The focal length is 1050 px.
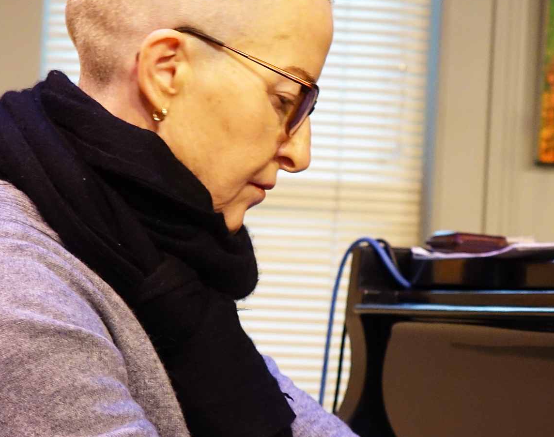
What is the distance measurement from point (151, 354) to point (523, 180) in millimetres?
2143

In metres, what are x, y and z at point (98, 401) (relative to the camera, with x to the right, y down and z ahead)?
(-0.14, 0.15, 0.83)

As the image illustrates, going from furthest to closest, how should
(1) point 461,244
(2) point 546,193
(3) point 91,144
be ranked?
(2) point 546,193
(1) point 461,244
(3) point 91,144

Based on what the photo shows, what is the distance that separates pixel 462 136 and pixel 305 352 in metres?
0.76

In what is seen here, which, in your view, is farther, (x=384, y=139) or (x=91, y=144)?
(x=384, y=139)

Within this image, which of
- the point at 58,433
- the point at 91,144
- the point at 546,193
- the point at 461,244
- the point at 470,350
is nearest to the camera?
the point at 58,433

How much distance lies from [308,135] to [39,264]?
38 cm

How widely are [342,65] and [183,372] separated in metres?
2.15

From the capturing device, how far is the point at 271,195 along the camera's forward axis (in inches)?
120

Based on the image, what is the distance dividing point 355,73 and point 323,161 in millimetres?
273

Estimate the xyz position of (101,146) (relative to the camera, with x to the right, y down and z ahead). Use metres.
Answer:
(-0.17, -0.07, 1.04)

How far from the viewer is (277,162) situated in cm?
114

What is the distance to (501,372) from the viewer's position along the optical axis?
4.93ft

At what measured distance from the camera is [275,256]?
3.04 metres

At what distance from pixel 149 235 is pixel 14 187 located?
0.14 m

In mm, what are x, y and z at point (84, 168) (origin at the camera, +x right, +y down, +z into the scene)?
(-187, -48, 1032)

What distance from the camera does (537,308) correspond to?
1.47m

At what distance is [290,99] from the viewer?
111cm

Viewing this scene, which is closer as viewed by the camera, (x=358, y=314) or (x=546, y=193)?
(x=358, y=314)

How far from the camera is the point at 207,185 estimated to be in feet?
3.60

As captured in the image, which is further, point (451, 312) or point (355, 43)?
point (355, 43)

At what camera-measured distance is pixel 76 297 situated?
0.90 meters

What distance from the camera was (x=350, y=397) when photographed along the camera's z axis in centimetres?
179
